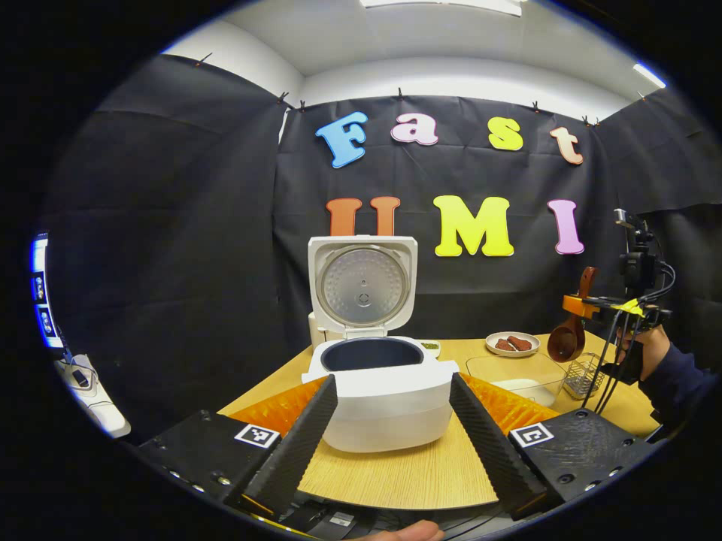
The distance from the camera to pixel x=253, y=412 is 3.5 in.
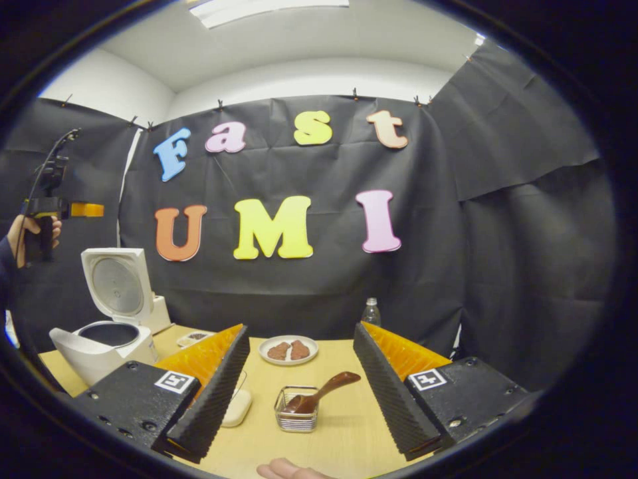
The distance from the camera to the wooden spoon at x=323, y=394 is 11.1 in.
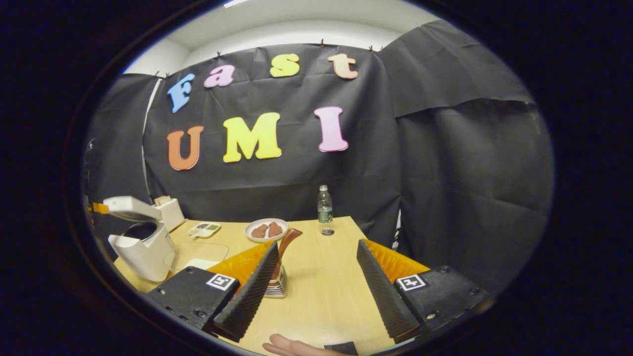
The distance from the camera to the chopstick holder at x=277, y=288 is 11.3 in.
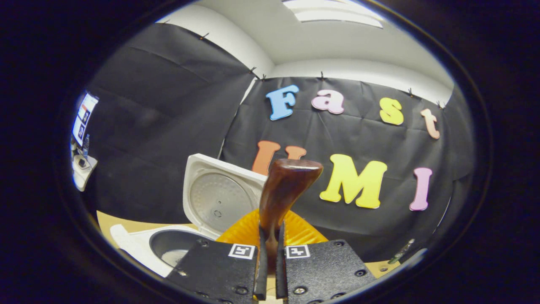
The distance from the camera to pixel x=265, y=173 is 34.2 in.
